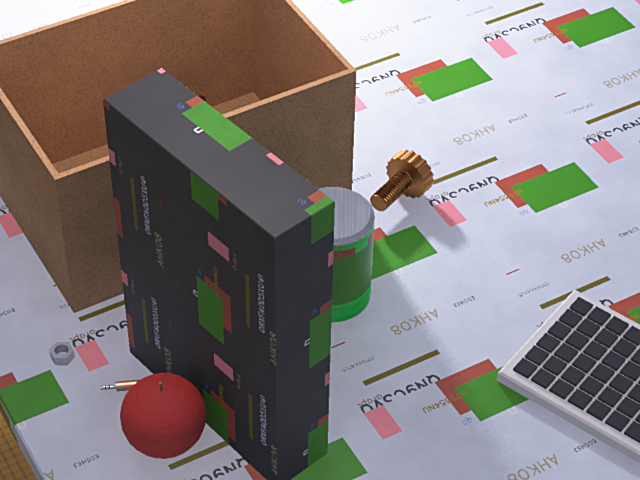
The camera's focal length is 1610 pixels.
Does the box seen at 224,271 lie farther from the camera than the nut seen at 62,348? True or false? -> false
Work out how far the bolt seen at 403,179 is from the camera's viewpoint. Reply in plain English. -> The bolt seen at 403,179 sits about 1.58 meters away.
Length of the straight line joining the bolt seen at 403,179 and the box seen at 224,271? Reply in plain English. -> The distance is about 0.39 meters.
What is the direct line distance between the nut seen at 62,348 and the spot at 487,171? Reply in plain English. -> About 0.47 meters apart.
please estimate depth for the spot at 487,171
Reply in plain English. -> It's 1.64 meters away.
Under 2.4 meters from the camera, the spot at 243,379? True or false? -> true
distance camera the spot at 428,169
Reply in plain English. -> It's roughly 1.58 meters from the lens.
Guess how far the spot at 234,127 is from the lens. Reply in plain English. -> Its depth is about 1.22 meters.
